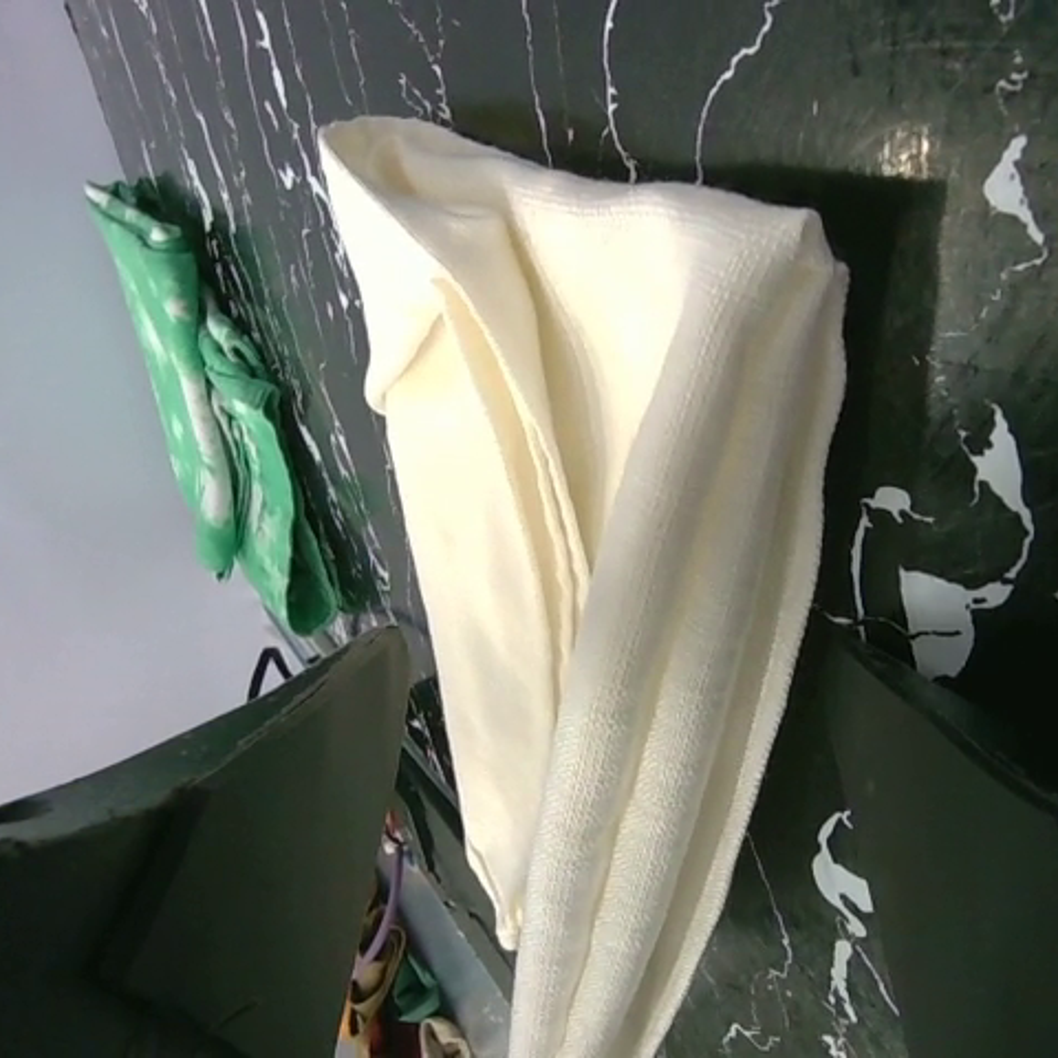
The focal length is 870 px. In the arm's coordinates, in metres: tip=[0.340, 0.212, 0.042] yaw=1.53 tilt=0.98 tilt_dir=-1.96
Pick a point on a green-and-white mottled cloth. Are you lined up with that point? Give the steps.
Green-and-white mottled cloth: at (217, 441)
Where the gripper would land, going straight down: (752, 583)
Offset right in the picture: about -0.410 m
Offset up in the picture: about -0.129 m (measured in the arm's xy plane; from this camera angle, the point appears above the landing spot)
Picture right, in the arm's axes = (cos(yaw), sin(yaw)) = (cos(1.53), sin(1.53)) = (0.041, 0.999)
Picture up, in the arm's axes = (-sin(yaw), cos(yaw)) = (-0.999, 0.041)
Move = offset right * picture right + offset up * picture up = -0.410 * (0.041, 0.999) + (-0.129) * (-0.999, 0.041) = (0.112, -0.415) m
Goal = tip + move = (0.340, 0.212) + (0.112, -0.415) = (0.452, -0.203) m
Length of the move = sqrt(0.112^2 + (-0.415)^2) = 0.430 m
Lined up (within 0.02 m)? 0.430 >= 0.02, so no
